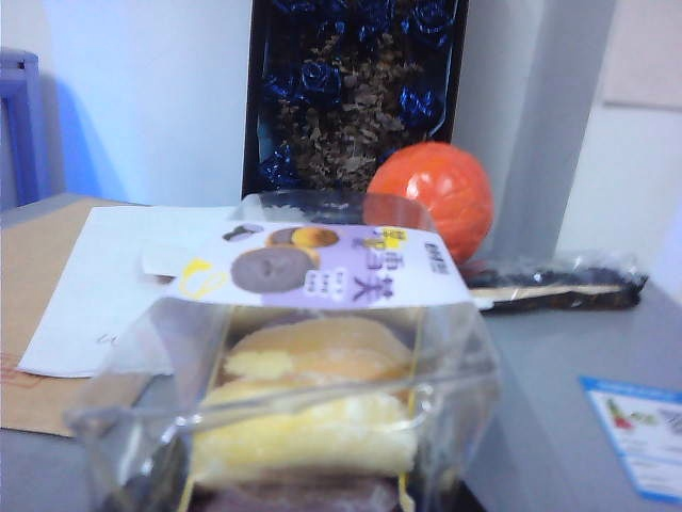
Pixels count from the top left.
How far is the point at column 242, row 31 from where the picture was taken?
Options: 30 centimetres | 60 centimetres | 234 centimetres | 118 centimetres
60 centimetres
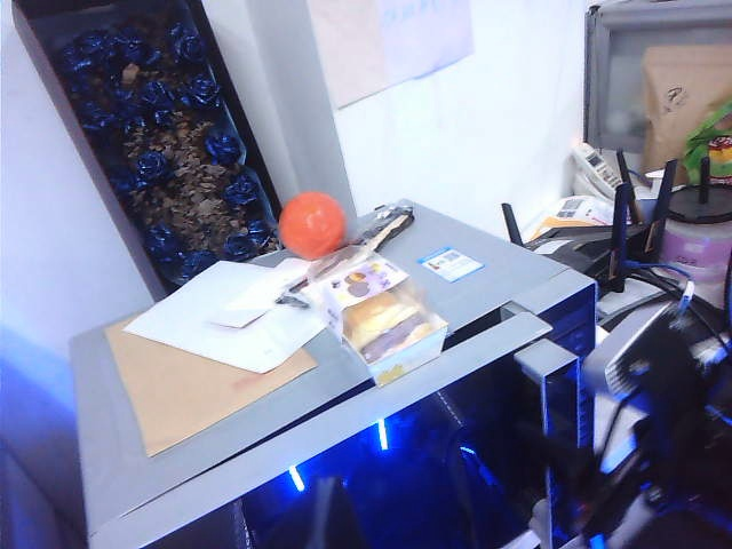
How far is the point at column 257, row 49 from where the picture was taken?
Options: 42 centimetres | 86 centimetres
86 centimetres
